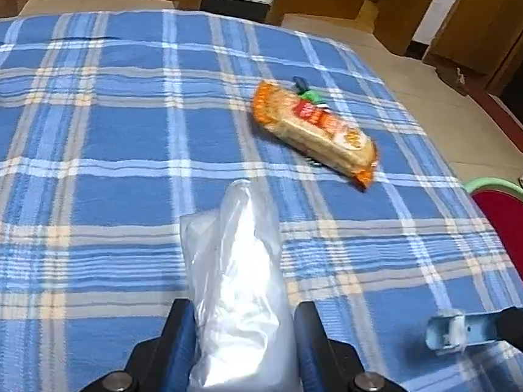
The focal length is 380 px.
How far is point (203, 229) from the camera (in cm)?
13.4
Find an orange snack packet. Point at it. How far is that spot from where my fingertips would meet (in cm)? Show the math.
Where the fingertips would meet: pixel (248, 312), depth ~ 13.1 cm
Orange snack packet: pixel (296, 120), depth ~ 24.5 cm
Forward = object depth - fingertip depth = 24.5 - 13.1 = 11.4 cm
Right of the fingertips ~ 3.2 cm
Down from the fingertips ~ -9.8 cm
Total distance = sqrt(forward**2 + right**2 + down**2) = sqrt(11.4**2 + 3.2**2 + (-9.8)**2) = 15.4 cm
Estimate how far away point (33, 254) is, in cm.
15.9
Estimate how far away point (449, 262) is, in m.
0.233
